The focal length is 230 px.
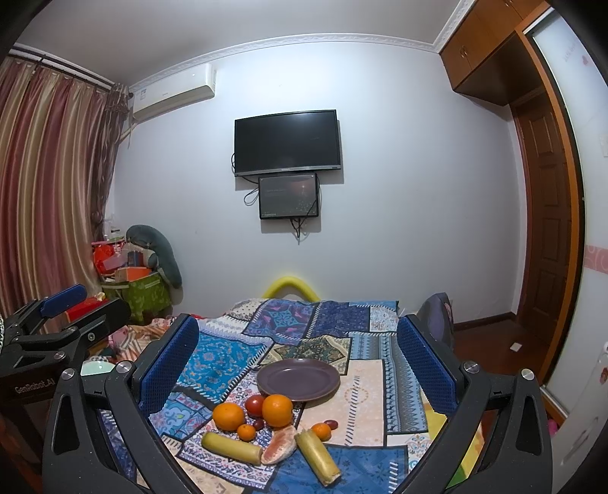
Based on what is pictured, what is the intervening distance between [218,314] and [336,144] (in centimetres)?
151.9

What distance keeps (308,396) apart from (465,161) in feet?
6.184

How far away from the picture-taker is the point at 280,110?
148.3 cm

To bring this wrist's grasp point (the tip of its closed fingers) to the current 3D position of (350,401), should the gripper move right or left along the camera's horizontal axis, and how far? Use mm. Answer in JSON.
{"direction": "right", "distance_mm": 112}

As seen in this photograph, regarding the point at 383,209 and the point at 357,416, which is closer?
the point at 357,416

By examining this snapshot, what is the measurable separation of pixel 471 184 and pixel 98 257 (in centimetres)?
291.7

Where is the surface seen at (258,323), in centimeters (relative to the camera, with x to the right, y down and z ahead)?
(-13.0, 24.3, 77.1)

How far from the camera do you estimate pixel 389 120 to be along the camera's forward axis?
1410 millimetres

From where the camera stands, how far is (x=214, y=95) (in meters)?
1.509

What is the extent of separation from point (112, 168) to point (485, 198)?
3.285 metres

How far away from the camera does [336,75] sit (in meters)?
1.394

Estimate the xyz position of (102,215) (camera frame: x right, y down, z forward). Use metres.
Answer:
(-1.762, -0.332, 1.572)

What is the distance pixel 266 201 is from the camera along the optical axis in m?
1.509

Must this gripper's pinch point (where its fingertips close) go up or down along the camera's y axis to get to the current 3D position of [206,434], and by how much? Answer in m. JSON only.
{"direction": "down", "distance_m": 0.276}

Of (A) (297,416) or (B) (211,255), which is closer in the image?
(A) (297,416)

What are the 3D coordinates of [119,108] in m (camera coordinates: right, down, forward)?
(-1.703, -1.380, 1.444)

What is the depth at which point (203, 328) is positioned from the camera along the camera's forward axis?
728 millimetres

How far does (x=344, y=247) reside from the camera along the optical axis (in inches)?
61.95

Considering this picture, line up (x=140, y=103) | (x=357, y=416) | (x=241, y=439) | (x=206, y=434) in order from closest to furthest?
(x=206, y=434)
(x=241, y=439)
(x=357, y=416)
(x=140, y=103)

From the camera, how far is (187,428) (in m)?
0.312

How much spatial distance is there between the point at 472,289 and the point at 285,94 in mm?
2102

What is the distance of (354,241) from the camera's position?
1.559 metres

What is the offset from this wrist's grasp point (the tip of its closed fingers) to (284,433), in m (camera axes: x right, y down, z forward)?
(-0.023, 0.280, 0.191)

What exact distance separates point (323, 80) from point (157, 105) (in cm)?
141.0

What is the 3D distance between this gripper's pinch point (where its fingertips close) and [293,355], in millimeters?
568

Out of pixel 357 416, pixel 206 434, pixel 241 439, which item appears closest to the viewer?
pixel 206 434

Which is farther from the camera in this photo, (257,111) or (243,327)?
(257,111)
